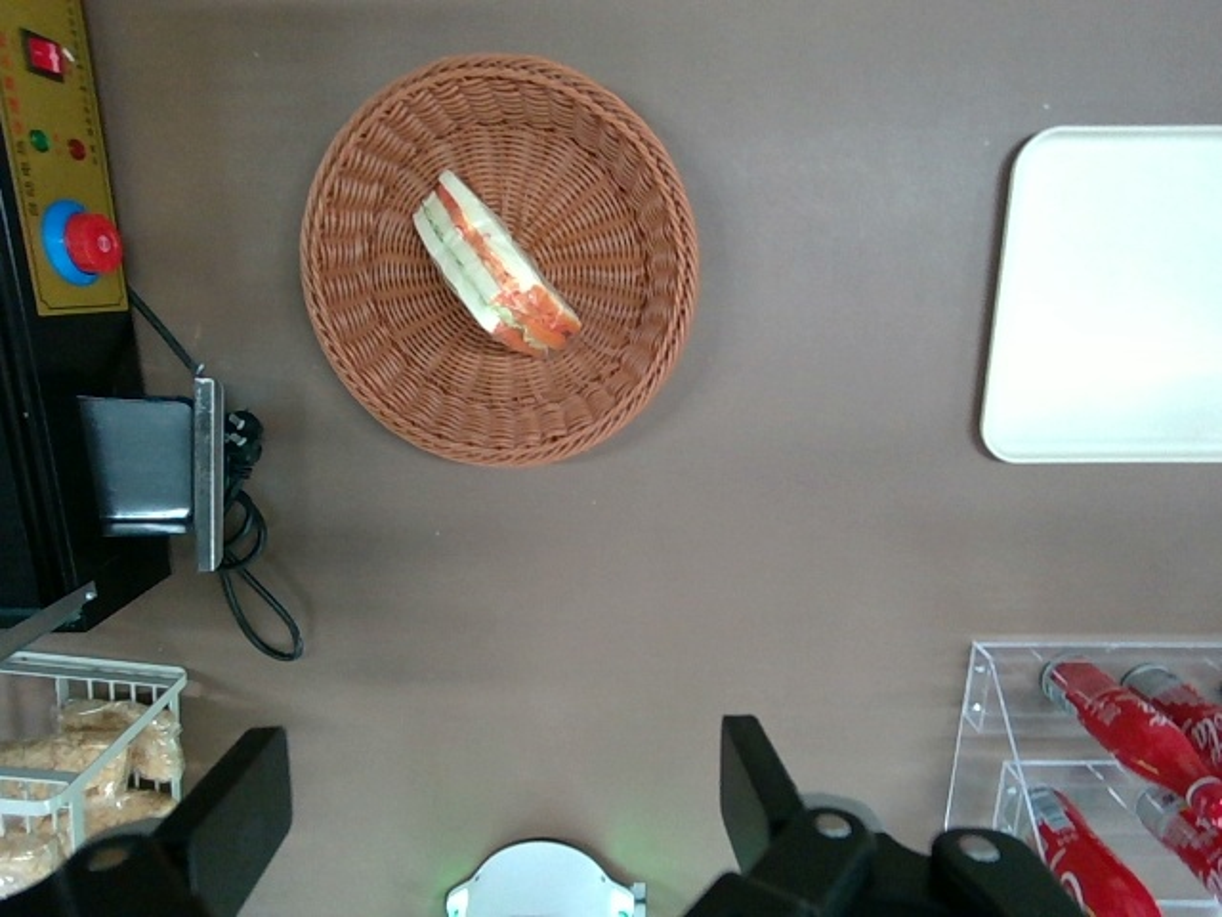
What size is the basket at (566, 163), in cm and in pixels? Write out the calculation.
Real size ~ 29.3 cm
Opposite edges: (499, 56), (499, 465)
Apparent size = 465 - 56 = 409 px
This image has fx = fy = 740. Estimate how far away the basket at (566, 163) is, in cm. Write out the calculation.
Depth = focal length * real size / apparent size = 740 * 29.3 / 409 = 53.0 cm
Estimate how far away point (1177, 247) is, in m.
0.591
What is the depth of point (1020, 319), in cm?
60.5
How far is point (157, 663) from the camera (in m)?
0.690
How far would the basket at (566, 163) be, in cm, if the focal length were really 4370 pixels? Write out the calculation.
Depth = focal length * real size / apparent size = 4370 * 29.3 / 409 = 313.1 cm
